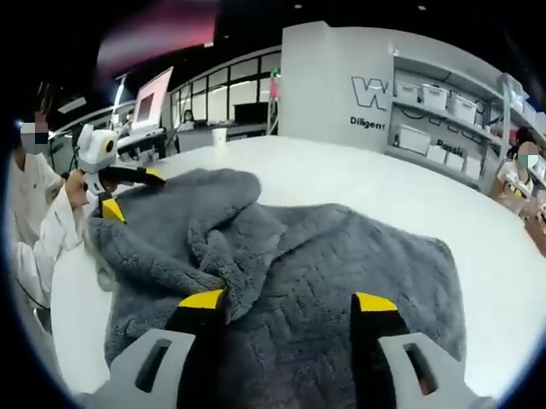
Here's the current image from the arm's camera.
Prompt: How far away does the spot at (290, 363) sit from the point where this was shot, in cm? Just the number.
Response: 9

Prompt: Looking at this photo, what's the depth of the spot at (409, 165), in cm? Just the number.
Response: 67

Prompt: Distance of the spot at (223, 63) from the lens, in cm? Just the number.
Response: 326

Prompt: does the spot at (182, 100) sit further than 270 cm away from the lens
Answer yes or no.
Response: Yes

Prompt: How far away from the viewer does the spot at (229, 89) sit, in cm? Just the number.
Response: 367

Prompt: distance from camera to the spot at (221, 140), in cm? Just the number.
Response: 77

